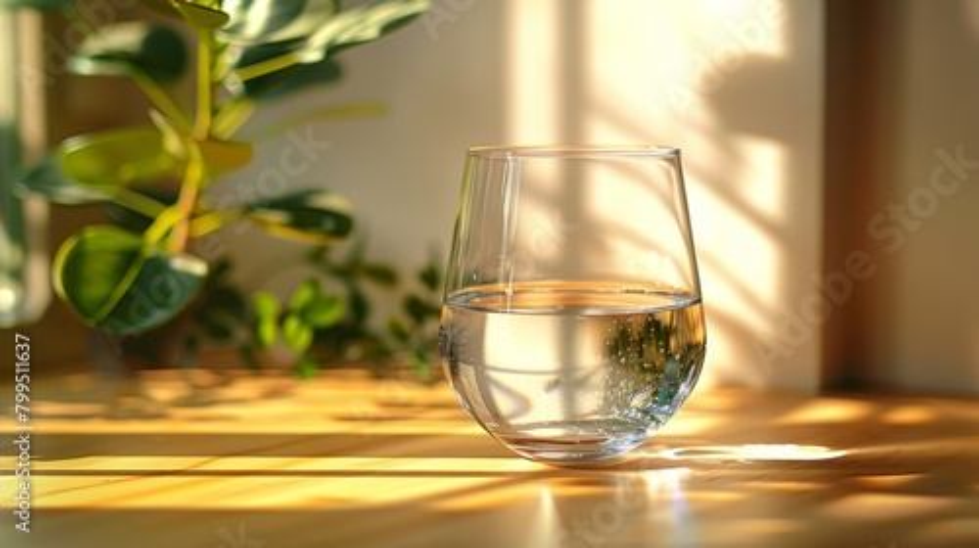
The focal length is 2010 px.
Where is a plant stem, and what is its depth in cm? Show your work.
Pixel: (194, 149)
Edges: (181, 251), (208, 32)
Span in the image = √((208 - 181)² + (251 - 32)²) = 221 px
Physical span ≈ 10.2 cm
Distance from the camera = focal length × physical span / span in the image = 2010 × 10.2 / 221 = 92.8 cm
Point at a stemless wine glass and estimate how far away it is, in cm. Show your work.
Pixel: (570, 296)
Edges: (570, 460), (574, 147)
Span in the image = √((574 - 570)² + (460 - 147)²) = 313 px
Physical span ≈ 11.2 cm
Distance from the camera = focal length × physical span / span in the image = 2010 × 11.2 / 313 = 71.9 cm
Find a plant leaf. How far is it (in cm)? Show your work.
Pixel: (124, 280)
Edges: (53, 269), (198, 290)
Span in the image = √((198 - 53)² + (290 - 269)²) = 147 px
Physical span ≈ 6.3 cm
Distance from the camera = focal length × physical span / span in the image = 2010 × 6.3 / 147 = 86.1 cm
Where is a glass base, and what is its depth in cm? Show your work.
Pixel: (572, 443)
Edges: (494, 437), (641, 443)
Span in the image = √((641 - 494)² + (443 - 437)²) = 147 px
Physical span ≈ 5.3 cm
Distance from the camera = focal length × physical span / span in the image = 2010 × 5.3 / 147 = 72.5 cm
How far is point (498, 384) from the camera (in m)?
0.705
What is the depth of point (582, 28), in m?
0.931
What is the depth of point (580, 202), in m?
0.732
